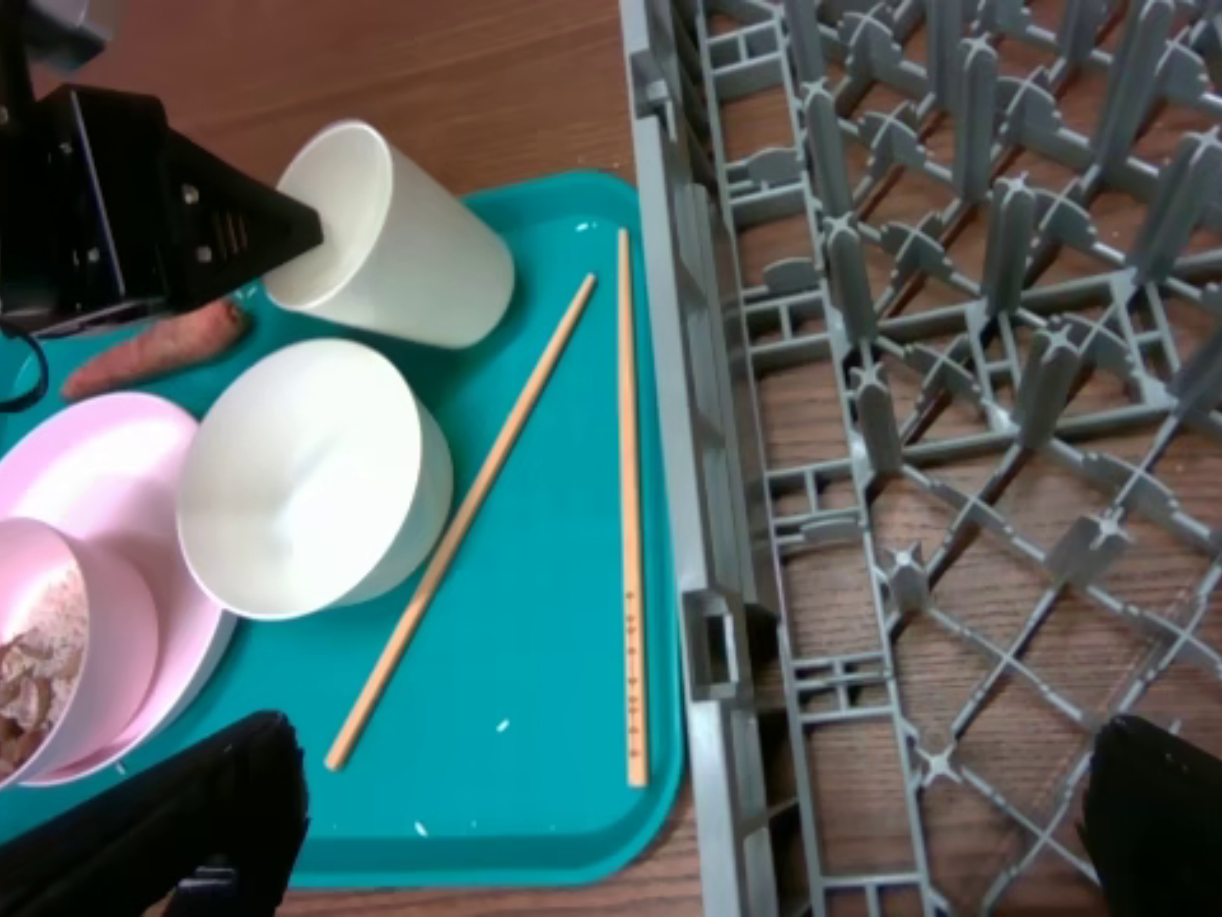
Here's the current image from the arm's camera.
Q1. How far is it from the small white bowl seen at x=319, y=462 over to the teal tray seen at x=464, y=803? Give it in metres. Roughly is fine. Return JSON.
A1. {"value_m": 0.17}

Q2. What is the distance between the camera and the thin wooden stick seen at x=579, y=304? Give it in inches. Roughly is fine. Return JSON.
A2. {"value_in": 15}

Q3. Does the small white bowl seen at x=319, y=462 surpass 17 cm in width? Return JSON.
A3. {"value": false}

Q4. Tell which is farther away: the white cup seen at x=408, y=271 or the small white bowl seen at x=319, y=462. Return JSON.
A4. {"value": "small white bowl"}

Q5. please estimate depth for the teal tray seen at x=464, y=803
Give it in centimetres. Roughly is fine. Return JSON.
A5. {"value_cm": 33}

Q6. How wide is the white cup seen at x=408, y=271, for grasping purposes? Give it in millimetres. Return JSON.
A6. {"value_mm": 83}

